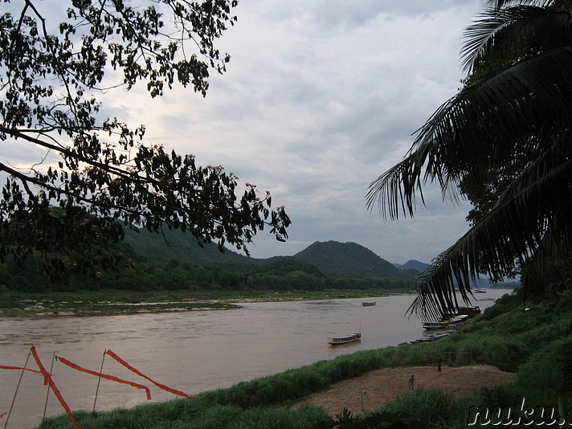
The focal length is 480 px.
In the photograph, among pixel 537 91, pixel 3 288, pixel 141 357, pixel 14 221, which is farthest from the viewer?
pixel 3 288

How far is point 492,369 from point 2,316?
44.2 m

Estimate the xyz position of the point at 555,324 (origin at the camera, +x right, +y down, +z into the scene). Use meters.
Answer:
(9.84, 4.00, 17.43)

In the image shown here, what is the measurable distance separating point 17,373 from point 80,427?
12.6m

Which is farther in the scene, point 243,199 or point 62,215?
point 62,215

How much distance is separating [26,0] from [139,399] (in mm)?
13313

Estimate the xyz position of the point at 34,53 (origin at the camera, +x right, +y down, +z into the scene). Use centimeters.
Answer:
(-318, -204, 612)

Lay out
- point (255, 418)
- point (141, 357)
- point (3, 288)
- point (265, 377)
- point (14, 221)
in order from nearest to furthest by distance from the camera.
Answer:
point (14, 221), point (255, 418), point (265, 377), point (141, 357), point (3, 288)

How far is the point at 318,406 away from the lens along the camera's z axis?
446 inches

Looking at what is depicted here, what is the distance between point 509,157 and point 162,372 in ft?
60.3

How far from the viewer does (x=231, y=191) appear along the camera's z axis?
17.0 feet

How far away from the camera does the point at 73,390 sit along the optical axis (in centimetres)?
1741

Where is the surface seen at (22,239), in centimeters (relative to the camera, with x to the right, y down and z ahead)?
(-305, 28, 561)

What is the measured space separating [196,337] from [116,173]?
94.0ft

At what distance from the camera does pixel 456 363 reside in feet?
51.5

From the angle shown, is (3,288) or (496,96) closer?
(496,96)

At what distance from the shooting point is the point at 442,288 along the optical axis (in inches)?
192

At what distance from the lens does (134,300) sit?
67.7m

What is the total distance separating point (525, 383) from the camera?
32.4ft

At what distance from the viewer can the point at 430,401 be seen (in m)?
8.86

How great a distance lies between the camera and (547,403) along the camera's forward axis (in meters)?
7.51

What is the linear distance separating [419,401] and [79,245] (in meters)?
6.60
